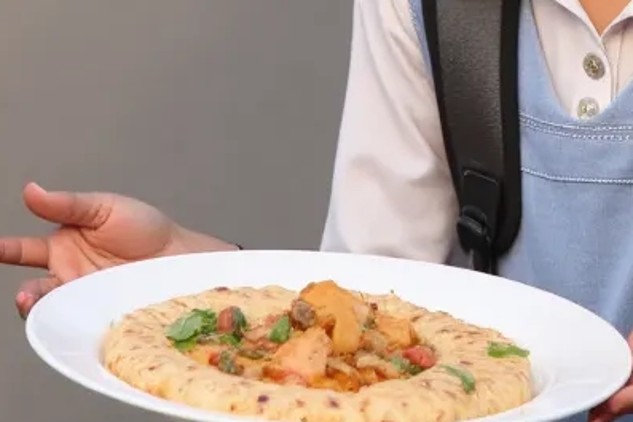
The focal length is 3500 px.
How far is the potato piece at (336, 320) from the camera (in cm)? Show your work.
Opposite edges: (311, 283), (355, 351)
Physical size: about 6.5 cm
Apparent size = sqrt((355 - 311)^2 + (351 - 283)^2) = 81 px
Depth = focal length * physical size / apparent size = 3500 * 6.5 / 81 = 280.9 cm
